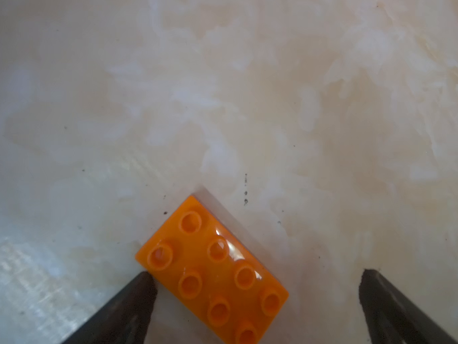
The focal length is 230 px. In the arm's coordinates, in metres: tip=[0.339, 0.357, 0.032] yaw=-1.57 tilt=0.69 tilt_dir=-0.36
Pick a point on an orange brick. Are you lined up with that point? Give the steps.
Orange brick: at (214, 276)
Spot straight below the gripper: (257, 285)
Gap right in the image ≈ -0.018 m
Gap up in the image ≈ 0.004 m
Image right, in the arm's axes = (cos(yaw), sin(yaw)) = (cos(-1.57), sin(-1.57)) = (0.001, -1.000)
Image up, in the arm's axes = (-sin(yaw), cos(yaw)) = (1.000, 0.001)
Move = gap right × image right + gap up × image up = -0.018 × (0.001, -1.000) + 0.004 × (1.000, 0.001) = (0.004, 0.018) m
New position = tip + move = (0.339, 0.357) + (0.004, 0.018) = (0.343, 0.375) m
Length of the move = √(0.004² + 0.018²) = 0.018 m
Lined up (within 0.02 m)? 0.018 < 0.02, so yes
